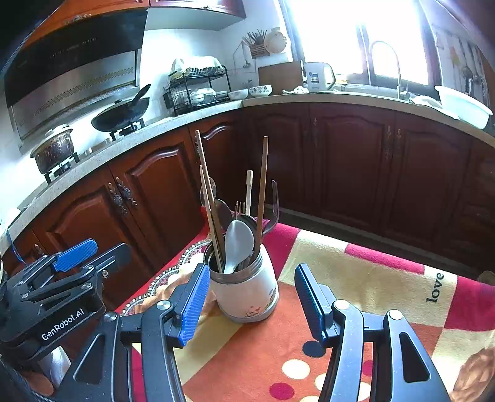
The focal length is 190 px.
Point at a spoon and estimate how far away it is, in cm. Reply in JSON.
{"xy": [239, 239], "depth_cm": 25.1}
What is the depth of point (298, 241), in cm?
34.6
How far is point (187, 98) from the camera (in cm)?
106.0
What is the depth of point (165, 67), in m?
0.956
